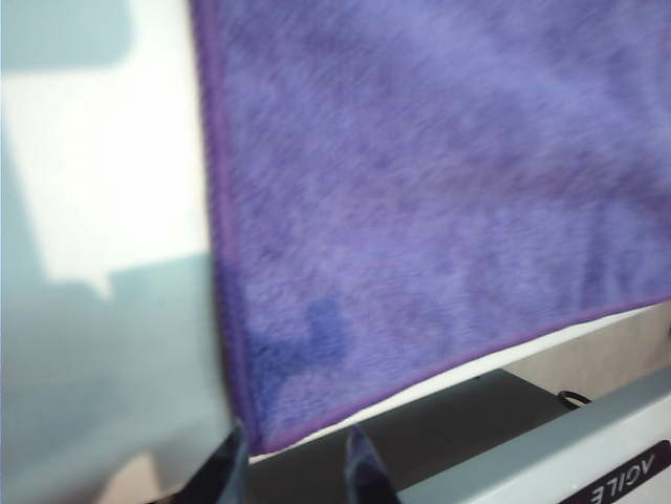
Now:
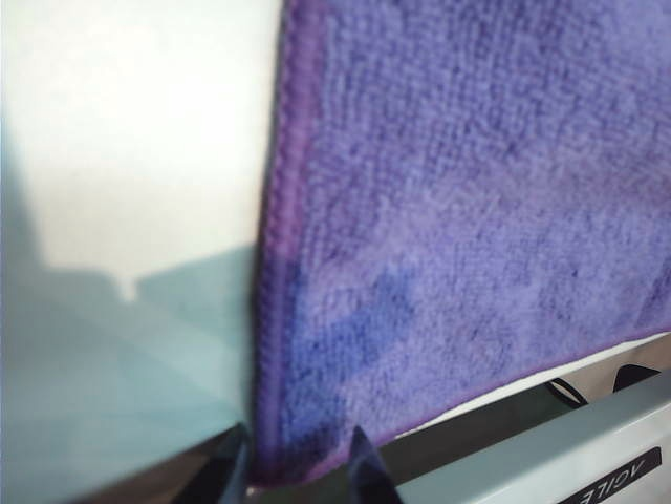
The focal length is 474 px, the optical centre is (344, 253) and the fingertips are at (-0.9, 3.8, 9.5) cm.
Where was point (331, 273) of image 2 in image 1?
[269, 267]
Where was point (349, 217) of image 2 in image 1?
[274, 222]
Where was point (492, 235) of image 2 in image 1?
[404, 232]
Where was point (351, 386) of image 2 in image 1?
[307, 360]
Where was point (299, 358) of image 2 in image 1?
[256, 337]
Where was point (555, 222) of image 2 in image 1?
[457, 218]
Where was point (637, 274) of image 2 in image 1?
[562, 259]
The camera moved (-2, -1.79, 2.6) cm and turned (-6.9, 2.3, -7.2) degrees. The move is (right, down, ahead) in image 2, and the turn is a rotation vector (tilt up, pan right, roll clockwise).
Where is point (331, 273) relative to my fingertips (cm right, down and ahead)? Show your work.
Match in image 1: (269, 267)
Lens distortion: small
With the camera's turn undone = (269, 267) rotated by (6.9, -2.3, 7.2) degrees = (251, 199)
Disparity in x = 251 - 331 = -80 px
Pixels from centre = 251 - 344 = -93 px
Depth = (focal length · move right - pixels from centre · move ahead) / disparity = (474 · (-2) - (-93) · 2.6) / (-80) = (-948 - (-241.8)) / (-80) = -706.2 / (-80) = 8.8 cm
Right of the camera = (x - centre x) · depth / focal length = (331 - 344) · 8.8 / 474 = -0.2 cm
Down from the camera = (y - centre y) · depth / focal length = (273 - 253) · 8.8 / 474 = 0.4 cm
From the fingertips = (right, down, depth) - fingertips = (-0.2, 0.4, 8.8) - (-0.9, 3.8, 9.5) = (0.7, -3.4, -0.7) cm
Between the fingers? no
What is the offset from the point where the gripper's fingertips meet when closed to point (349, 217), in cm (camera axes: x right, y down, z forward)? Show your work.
Match in image 1: (274, 222)
Lens distortion: small
With the camera's turn undone = (274, 222) rotated by (6.9, -2.3, 7.2) degrees = (261, 154)
Disparity in x = 261 - 349 = -88 px
Pixels from centre = 261 - 344 = -83 px
Depth = (focal length · move right - pixels from centre · move ahead) / disparity = (474 · (-2) - (-83) · 2.6) / (-88) = (-948 - (-215.8)) / (-88) = -732.2 / (-88) = 8.3 cm
Right of the camera = (x - centre x) · depth / focal length = (349 - 344) · 8.3 / 474 = 0.1 cm
Down from the camera = (y - centre y) · depth / focal length = (217 - 253) · 8.3 / 474 = -0.6 cm
From the fingertips = (right, down, depth) - fingertips = (0.1, -0.6, 8.3) - (-0.9, 3.8, 9.5) = (1.0, -4.4, -1.2) cm
Between the fingers? no
